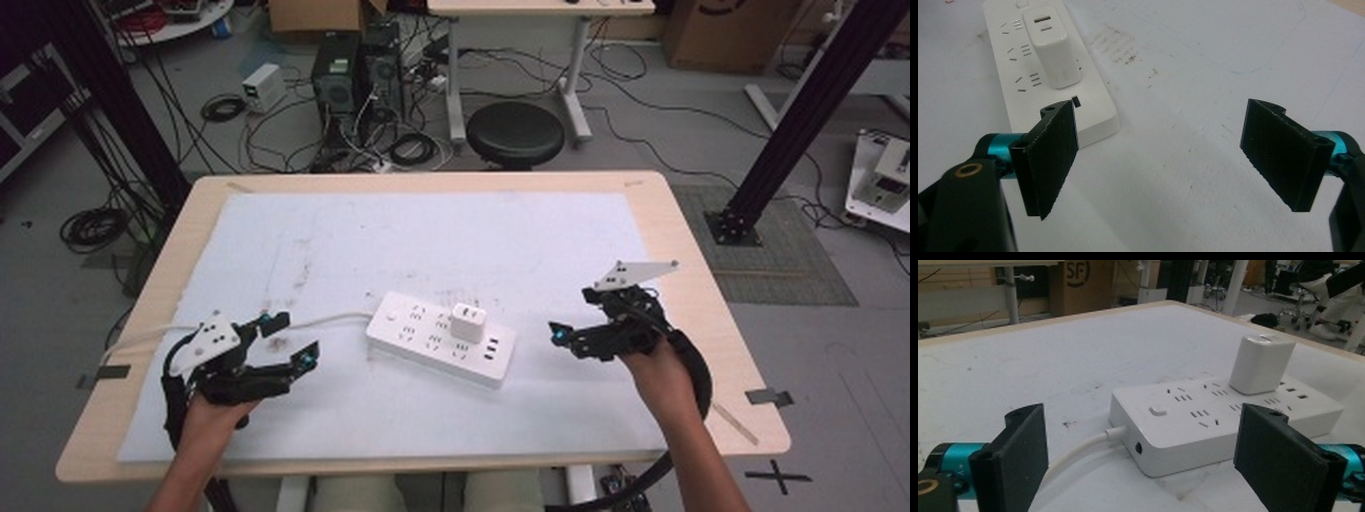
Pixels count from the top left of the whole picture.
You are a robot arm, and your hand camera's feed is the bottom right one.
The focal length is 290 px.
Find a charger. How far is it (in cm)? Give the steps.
Location: (1260, 363)
Endpoints: (1252, 394), (1270, 335)
Apparent span = √((1270 − 1252)² + (394 − 335)²) = 62 px
Physical span ≈ 5.5 cm
Depth = focal length × physical span / apparent span = 290 × 5.5 / 62 = 25.7 cm
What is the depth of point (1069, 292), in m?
2.488
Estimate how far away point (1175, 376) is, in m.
0.363
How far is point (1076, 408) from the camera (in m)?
0.285
